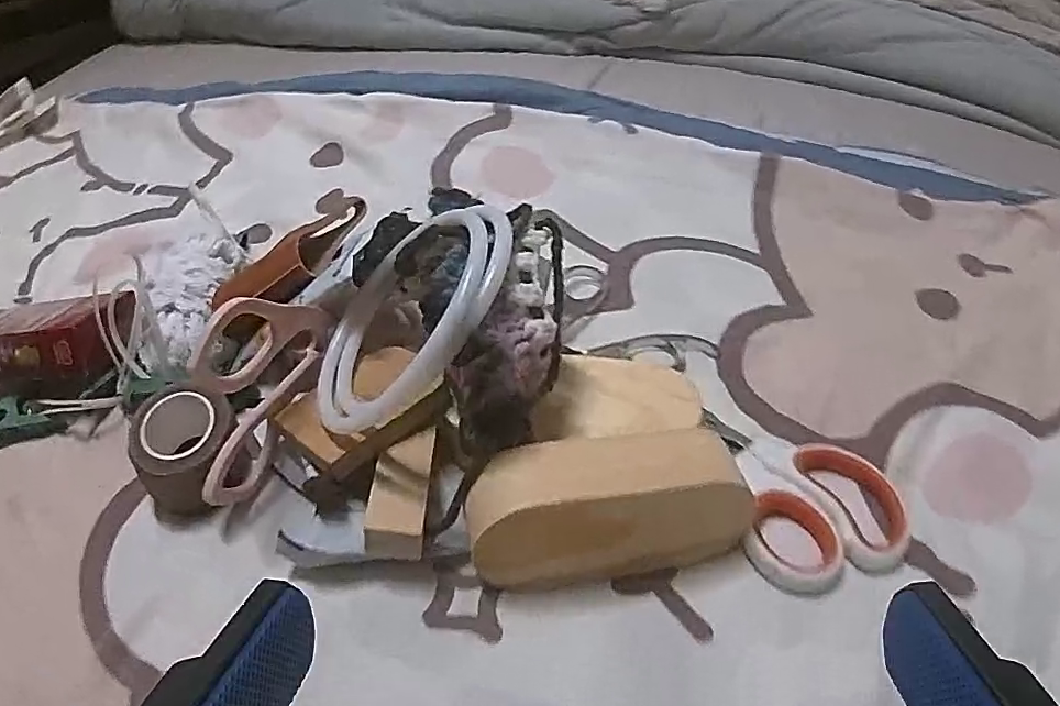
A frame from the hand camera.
Operator: If the scissors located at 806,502 and the wooden block located at 555,511 traded places, would the wooden block located at 555,511 end up to the left or right of the scissors? Format: JSON
Robot: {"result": "right"}
Operator: Pick the item nearer the photo's left edge: the wooden block located at 555,511 or the scissors? Format: JSON
Robot: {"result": "the wooden block"}
